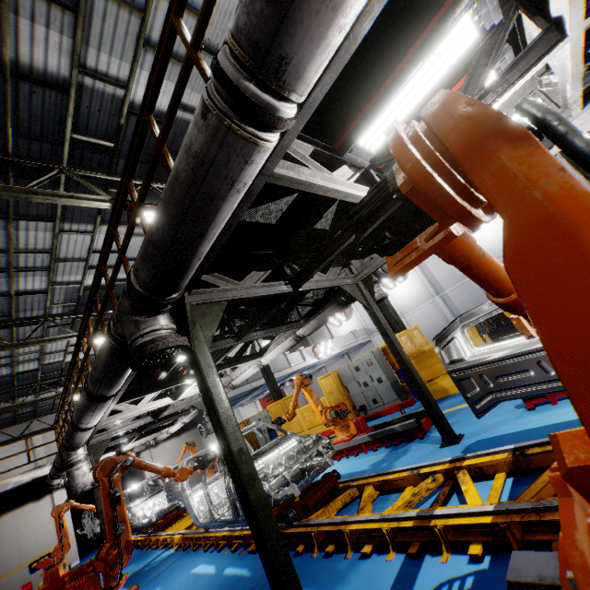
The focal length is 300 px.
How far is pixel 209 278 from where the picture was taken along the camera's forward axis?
3.99 meters

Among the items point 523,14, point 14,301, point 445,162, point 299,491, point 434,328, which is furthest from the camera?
point 434,328

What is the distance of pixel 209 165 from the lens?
1.80m

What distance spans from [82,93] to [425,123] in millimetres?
8067

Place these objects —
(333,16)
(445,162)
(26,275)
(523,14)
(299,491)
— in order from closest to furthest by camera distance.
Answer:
(445,162), (333,16), (523,14), (299,491), (26,275)

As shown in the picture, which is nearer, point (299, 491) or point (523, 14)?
point (523, 14)

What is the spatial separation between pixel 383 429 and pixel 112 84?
9586 mm

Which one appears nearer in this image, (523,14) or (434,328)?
(523,14)

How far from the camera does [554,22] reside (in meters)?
2.45

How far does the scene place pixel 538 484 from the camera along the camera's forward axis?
2.80 metres

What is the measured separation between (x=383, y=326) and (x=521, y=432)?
2592 mm

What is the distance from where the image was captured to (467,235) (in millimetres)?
1283

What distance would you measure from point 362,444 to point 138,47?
9935 millimetres

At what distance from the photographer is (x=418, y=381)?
552cm

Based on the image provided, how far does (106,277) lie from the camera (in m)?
5.20

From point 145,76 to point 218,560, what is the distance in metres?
9.79

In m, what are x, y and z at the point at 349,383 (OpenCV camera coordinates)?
(2.33, 3.78, 12.53)

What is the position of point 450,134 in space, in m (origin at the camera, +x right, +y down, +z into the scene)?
(0.37, -0.39, 0.71)

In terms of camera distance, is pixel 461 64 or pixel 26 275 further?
pixel 26 275

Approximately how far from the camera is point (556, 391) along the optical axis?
6.63ft

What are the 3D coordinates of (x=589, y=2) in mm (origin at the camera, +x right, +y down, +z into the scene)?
(2342, -2327, 2346)

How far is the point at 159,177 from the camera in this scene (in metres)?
8.68

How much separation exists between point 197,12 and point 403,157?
752 centimetres
